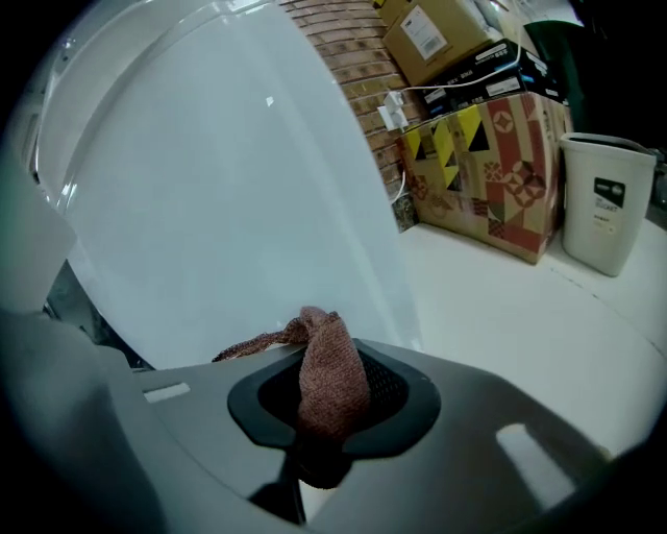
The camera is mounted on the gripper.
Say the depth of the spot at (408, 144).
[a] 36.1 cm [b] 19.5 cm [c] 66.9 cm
a
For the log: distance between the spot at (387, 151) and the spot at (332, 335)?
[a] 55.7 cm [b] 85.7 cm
a
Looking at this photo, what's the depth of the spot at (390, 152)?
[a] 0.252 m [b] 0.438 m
b
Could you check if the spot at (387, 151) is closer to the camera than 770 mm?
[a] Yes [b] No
a
